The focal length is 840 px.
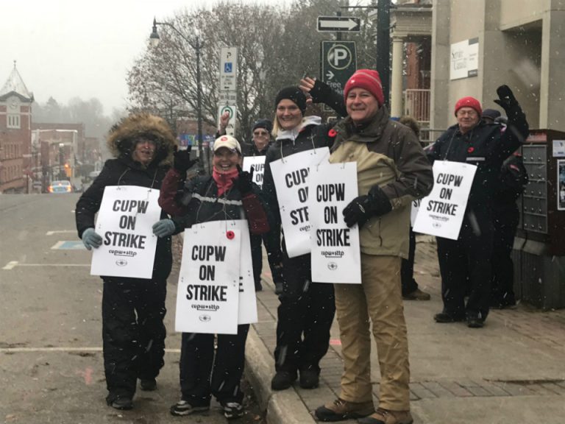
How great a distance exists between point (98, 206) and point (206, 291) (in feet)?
3.81

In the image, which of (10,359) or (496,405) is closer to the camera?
(496,405)

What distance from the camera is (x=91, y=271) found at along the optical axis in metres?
6.01

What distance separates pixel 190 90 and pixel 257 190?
43.2 metres

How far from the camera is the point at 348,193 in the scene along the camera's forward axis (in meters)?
5.04

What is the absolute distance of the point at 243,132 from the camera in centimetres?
4622

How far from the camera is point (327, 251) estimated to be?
5148 millimetres

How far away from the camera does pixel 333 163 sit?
515cm

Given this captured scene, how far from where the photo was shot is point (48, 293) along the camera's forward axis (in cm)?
1125

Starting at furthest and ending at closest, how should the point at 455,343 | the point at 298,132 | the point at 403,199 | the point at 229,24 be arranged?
the point at 229,24
the point at 455,343
the point at 298,132
the point at 403,199

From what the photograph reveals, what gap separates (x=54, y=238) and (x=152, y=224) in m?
13.2

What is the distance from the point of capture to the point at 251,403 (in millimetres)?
6270

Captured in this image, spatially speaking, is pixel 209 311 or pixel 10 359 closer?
pixel 209 311

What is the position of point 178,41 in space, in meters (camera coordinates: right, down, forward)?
(-5.98, -9.78, 48.19)

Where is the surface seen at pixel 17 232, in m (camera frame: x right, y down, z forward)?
(-6.31, 0.48, 19.98)

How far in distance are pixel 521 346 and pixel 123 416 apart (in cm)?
343

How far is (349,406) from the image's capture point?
514 cm

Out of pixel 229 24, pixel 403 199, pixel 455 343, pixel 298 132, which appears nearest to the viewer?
pixel 403 199

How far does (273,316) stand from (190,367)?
110 inches

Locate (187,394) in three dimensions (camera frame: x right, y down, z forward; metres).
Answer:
(-0.65, 1.25, 5.76)

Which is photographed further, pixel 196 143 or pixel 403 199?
pixel 196 143

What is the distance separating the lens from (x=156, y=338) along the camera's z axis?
20.6 feet

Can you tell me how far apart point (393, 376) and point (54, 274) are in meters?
9.21
